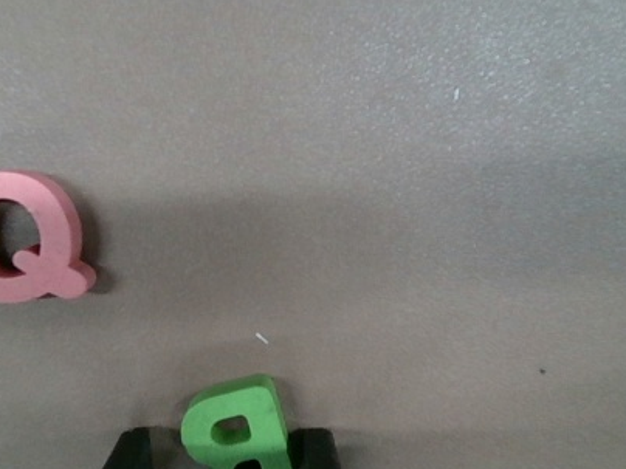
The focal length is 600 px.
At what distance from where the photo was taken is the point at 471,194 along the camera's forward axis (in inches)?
5.86

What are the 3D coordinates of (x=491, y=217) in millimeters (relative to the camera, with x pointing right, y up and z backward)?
(43, 4, -150)

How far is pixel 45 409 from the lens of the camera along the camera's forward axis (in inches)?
5.93

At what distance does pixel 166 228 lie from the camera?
5.76 inches

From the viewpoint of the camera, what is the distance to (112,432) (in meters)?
0.152

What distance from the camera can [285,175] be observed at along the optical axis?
146mm

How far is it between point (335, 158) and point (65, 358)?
0.085 meters

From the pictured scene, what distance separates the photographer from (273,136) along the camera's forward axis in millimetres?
145

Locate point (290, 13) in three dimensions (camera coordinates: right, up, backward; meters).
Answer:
(-0.005, 0.052, -0.142)

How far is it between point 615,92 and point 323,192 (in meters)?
0.073

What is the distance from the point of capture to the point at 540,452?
15.8 cm

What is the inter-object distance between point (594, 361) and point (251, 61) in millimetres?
113

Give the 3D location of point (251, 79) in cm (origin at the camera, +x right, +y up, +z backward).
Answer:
(-1.5, 3.7, -14.3)

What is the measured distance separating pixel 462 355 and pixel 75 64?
4.70 inches

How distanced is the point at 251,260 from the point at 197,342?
25 millimetres

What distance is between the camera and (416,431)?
15.5cm

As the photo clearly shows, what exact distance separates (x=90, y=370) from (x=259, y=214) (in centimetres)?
6.0

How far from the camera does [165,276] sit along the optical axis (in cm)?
14.8
